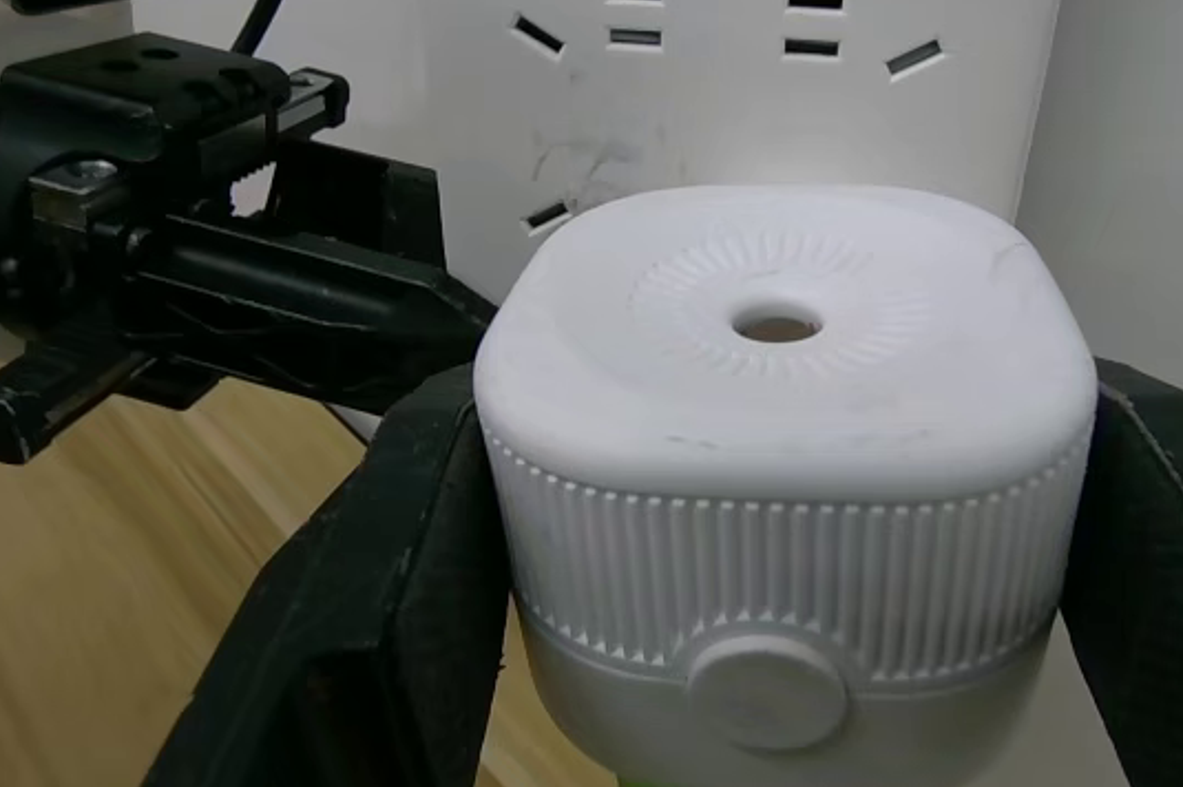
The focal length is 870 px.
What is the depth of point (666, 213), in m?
0.099
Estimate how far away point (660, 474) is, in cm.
6.5
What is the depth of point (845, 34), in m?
0.106
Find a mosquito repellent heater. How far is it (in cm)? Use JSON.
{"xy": [779, 421], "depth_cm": 6.7}
